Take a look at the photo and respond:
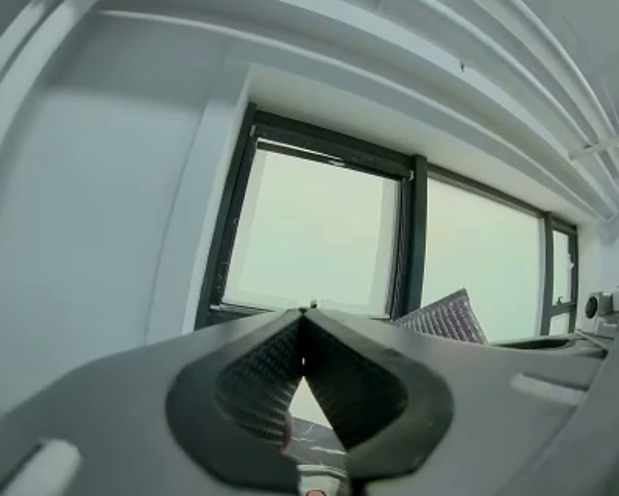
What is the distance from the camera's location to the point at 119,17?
1.588 feet

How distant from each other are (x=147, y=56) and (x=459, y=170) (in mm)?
1659

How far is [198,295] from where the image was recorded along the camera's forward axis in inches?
31.66

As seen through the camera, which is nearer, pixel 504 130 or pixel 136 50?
pixel 136 50

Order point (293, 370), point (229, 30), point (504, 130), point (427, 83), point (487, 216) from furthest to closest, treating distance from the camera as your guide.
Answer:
point (487, 216)
point (504, 130)
point (427, 83)
point (229, 30)
point (293, 370)

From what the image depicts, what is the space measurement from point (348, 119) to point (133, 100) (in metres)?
0.85

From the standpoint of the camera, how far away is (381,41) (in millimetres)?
688

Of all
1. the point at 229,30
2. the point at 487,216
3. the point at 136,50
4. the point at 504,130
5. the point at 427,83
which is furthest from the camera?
the point at 487,216

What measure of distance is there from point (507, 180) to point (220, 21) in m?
1.81

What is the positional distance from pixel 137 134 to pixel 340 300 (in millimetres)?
1042

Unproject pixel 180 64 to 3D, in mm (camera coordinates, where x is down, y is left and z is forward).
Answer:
(-606, 449, 577)

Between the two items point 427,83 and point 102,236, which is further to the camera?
point 427,83

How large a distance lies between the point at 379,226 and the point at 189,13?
4.303ft

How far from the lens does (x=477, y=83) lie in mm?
788

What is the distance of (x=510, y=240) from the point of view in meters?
1.48

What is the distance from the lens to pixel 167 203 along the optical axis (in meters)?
0.58

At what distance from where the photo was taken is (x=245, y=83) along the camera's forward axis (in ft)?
2.11

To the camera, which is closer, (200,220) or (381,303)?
(200,220)

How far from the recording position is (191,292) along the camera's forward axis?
0.60m

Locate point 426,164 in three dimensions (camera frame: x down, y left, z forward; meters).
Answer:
(-0.437, -0.652, 1.163)

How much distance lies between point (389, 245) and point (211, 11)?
1.35 m

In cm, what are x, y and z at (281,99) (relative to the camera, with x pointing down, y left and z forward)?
(-61.5, 11.6, 84.2)

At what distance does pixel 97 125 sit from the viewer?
507 millimetres
